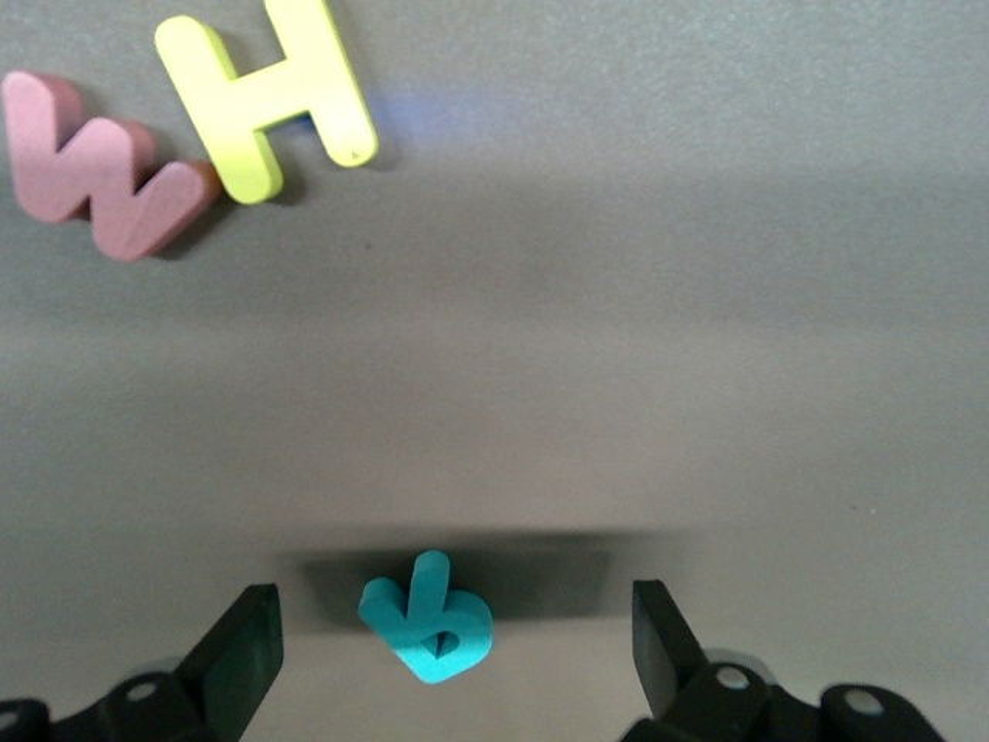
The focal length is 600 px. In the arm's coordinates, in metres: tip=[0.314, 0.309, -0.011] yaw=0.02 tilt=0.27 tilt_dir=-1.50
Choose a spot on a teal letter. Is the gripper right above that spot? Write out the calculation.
Teal letter: pixel (427, 620)
Spot straight below the gripper: (458, 591)
Gap right in the picture ≈ -0.007 m
Gap up in the picture ≈ 0.003 m
Picture right, in the arm's axes = (cos(yaw), sin(yaw)) = (cos(0.02), sin(0.02)) = (1.000, 0.020)
Picture up, in the arm's axes = (-sin(yaw), cos(yaw)) = (-0.020, 1.000)
Move = gap right * picture right + gap up * picture up = -0.007 * (1.000, 0.020) + 0.003 * (-0.020, 1.000) = (-0.007, 0.003) m
Goal = tip + move = (0.314, 0.309) + (-0.007, 0.003) = (0.307, 0.312) m
Distance to move = sqrt((-0.007)^2 + 0.003^2) = 0.008 m
Lined up (within 0.02 m)? 0.008 < 0.02, so yes
